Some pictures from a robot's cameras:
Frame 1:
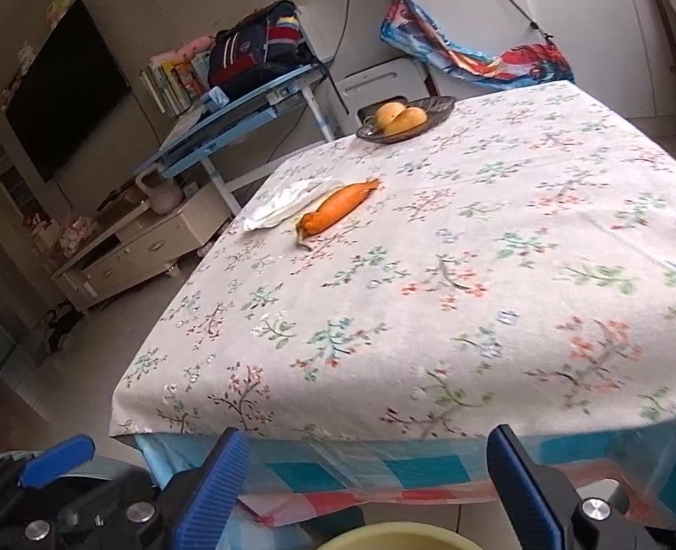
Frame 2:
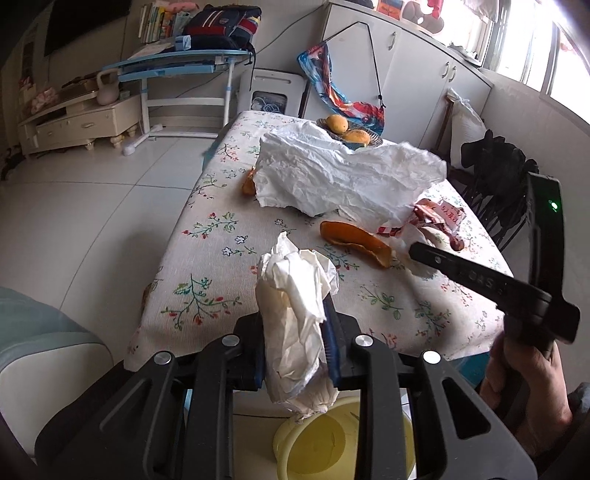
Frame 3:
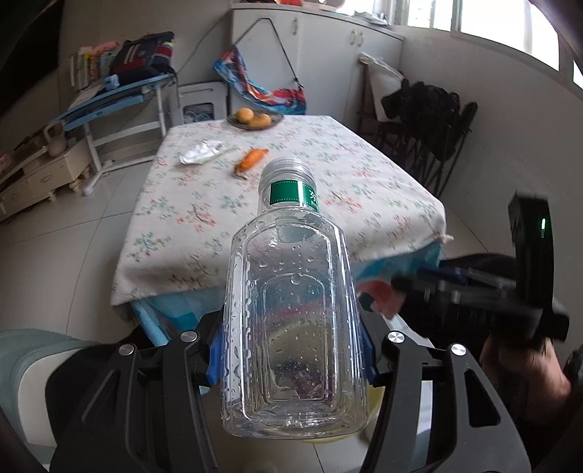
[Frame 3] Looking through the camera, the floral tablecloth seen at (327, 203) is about 31 centimeters away.
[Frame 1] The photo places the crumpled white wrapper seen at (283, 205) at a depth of 44 centimeters.
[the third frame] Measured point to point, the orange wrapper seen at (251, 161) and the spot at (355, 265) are 24 centimeters apart.
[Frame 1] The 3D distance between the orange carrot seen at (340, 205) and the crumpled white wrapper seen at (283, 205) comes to 10 centimeters.
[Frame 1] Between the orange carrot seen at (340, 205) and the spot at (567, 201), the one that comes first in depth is the spot at (567, 201).
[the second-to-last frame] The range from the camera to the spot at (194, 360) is 7 centimeters.
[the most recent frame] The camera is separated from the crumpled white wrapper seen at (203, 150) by 38 centimeters.
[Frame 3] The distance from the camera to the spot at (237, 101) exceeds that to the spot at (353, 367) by 111 centimeters.
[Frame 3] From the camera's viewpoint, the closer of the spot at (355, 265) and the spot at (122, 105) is the spot at (355, 265).
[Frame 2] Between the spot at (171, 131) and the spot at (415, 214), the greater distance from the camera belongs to the spot at (171, 131).
